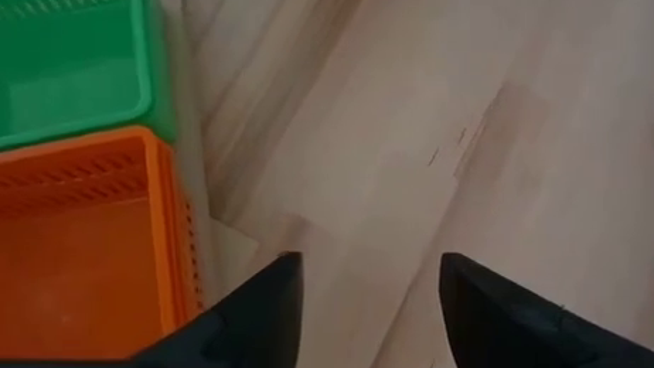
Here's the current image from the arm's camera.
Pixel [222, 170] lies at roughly 30 cm from the camera.
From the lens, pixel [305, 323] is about 27 cm away.
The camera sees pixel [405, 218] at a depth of 28 cm.
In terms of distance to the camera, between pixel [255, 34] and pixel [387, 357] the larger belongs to pixel [255, 34].
